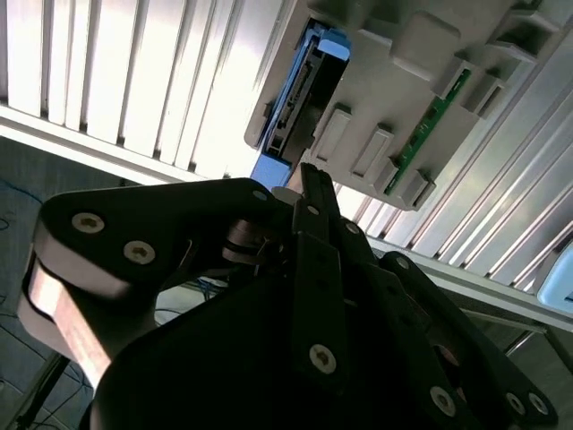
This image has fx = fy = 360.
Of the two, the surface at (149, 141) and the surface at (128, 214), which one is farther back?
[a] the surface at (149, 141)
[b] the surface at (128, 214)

[a] the surface at (149, 141)

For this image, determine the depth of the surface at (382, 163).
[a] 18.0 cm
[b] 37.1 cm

[b] 37.1 cm

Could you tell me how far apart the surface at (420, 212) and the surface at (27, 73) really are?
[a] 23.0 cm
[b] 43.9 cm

[b] 43.9 cm

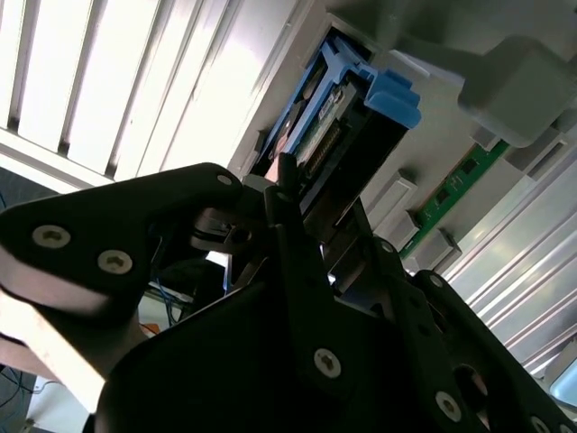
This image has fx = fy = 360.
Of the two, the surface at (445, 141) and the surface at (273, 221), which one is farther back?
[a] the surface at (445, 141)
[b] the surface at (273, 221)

[a] the surface at (445, 141)

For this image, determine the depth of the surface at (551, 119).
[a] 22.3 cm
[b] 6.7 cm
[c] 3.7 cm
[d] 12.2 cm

[d] 12.2 cm

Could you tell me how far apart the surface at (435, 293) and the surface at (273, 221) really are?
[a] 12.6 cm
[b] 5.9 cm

[b] 5.9 cm

